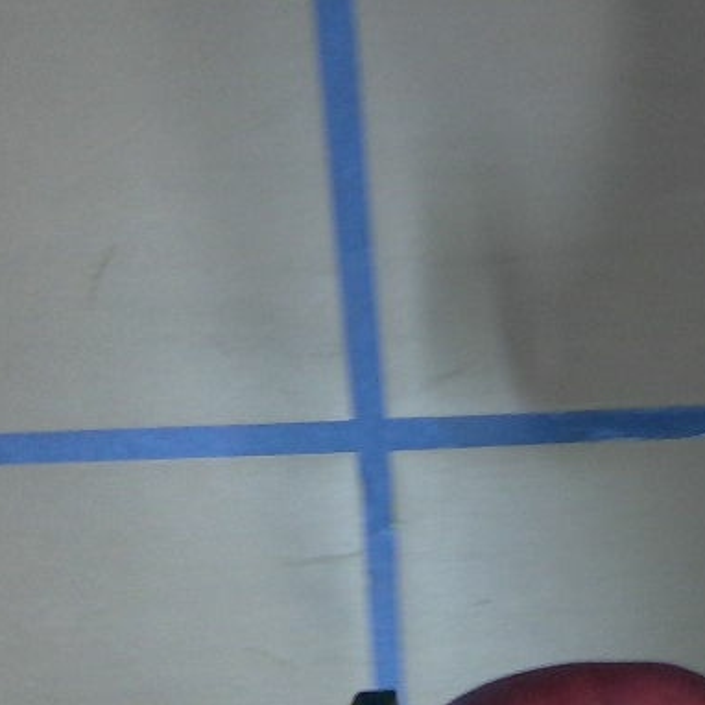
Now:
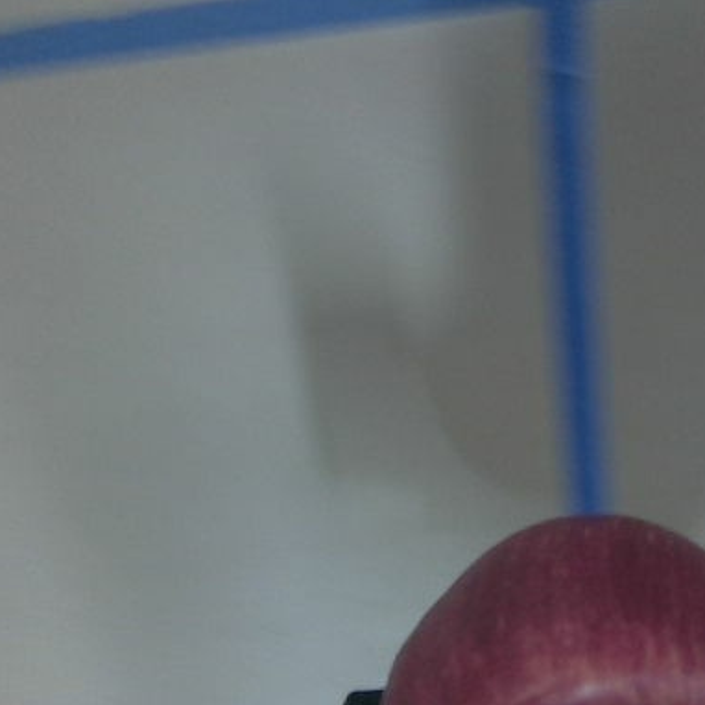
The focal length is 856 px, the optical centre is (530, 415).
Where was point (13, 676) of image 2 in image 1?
out of view
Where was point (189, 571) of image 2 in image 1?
out of view
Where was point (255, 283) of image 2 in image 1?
out of view
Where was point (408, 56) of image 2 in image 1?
out of view
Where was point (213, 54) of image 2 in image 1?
out of view
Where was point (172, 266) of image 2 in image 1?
out of view
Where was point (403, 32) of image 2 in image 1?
out of view
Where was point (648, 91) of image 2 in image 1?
out of view
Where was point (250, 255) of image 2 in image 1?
out of view
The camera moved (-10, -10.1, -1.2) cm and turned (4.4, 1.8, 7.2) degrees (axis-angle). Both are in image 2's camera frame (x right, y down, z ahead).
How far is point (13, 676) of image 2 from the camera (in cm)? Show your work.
Same point in image 1: out of view, so can't triangulate
Depth ≈ 22.7 cm
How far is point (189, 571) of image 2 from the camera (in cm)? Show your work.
Same point in image 1: out of view, so can't triangulate
Depth ≈ 22.3 cm
